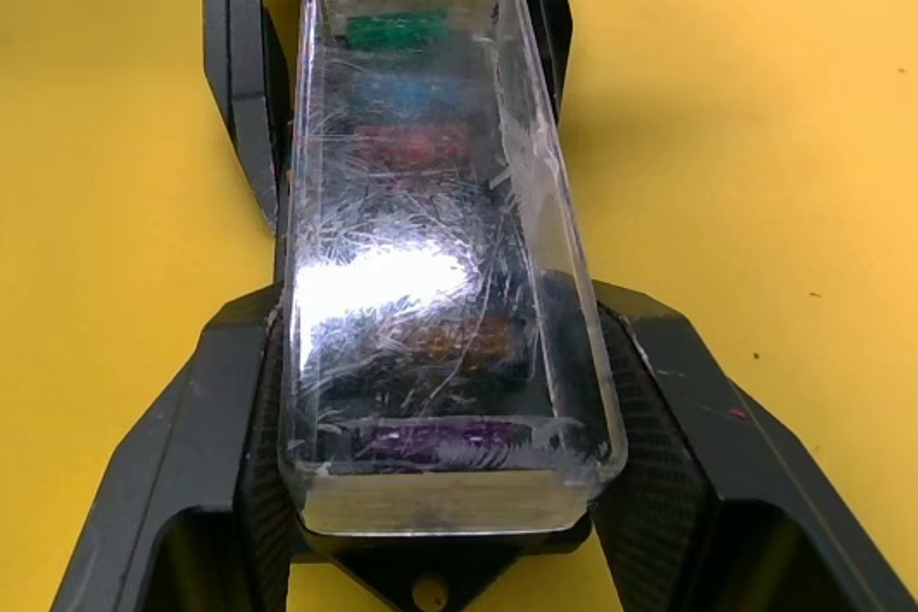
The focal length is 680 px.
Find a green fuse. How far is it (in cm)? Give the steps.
Position in the image: (402, 30)
Opposite edges: (347, 34), (445, 28)
Span in the image = √((445 - 347)² + (34 - 28)²) = 98 px
True span ≈ 1.8 cm
Distance = focal length × true span / span in the image = 680 × 1.8 / 98 = 12.5 cm
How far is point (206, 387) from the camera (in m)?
0.069
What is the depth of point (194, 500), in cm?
5.9
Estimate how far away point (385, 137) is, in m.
0.105
